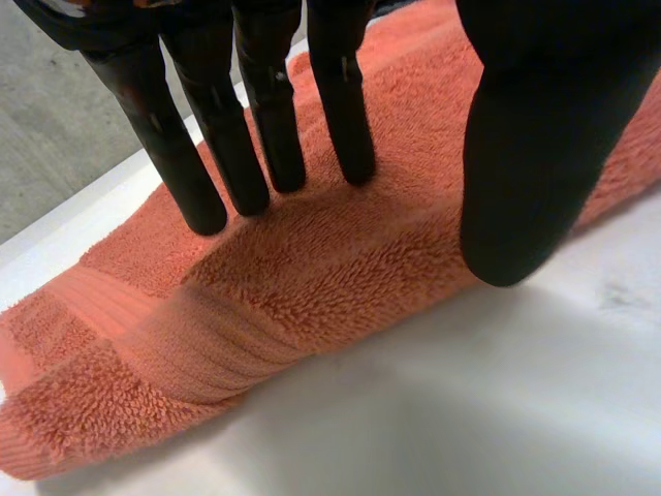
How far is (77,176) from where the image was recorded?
1.929 feet

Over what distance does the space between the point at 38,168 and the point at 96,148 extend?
0.081 metres

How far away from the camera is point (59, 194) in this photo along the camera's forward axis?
57.4cm

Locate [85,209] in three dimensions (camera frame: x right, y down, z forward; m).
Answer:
(-0.279, -0.048, 0.456)

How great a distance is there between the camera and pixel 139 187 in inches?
16.29

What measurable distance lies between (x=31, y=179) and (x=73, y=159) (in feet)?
0.197

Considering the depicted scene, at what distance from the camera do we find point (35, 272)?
1.142ft

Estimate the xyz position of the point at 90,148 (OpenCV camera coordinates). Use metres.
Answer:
(-0.357, -0.153, 0.595)

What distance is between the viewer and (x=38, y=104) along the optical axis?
546 mm

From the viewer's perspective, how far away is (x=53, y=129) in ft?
1.838

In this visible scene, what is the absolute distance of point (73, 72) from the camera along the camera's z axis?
22.42 inches

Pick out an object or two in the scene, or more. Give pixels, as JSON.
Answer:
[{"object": "towel", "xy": [309, 278]}]

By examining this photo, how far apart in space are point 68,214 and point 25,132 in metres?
0.158

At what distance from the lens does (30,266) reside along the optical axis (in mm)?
370
